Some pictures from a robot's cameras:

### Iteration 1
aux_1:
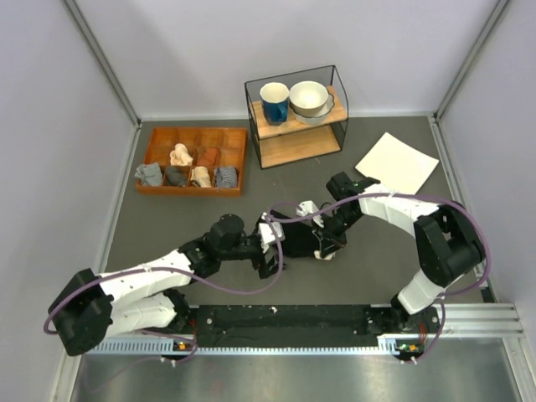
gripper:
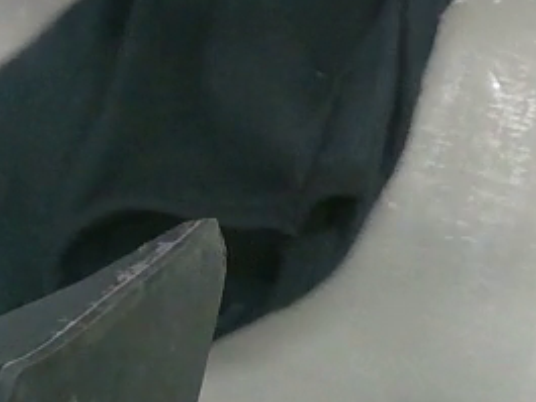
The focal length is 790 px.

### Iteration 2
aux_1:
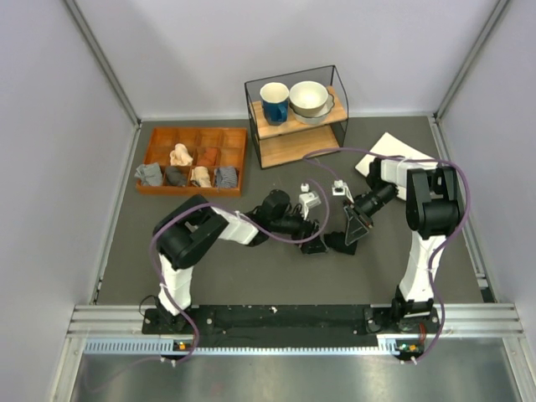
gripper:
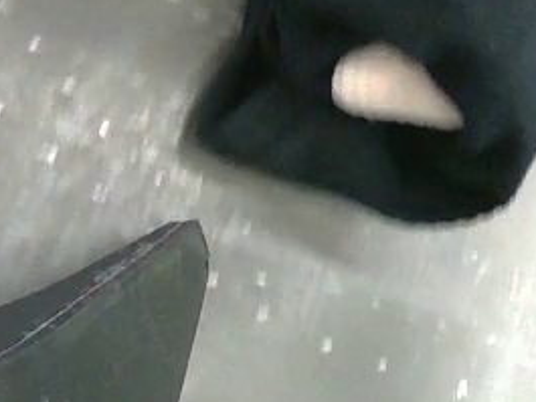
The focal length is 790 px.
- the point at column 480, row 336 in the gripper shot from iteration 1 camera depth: 24.0 centimeters
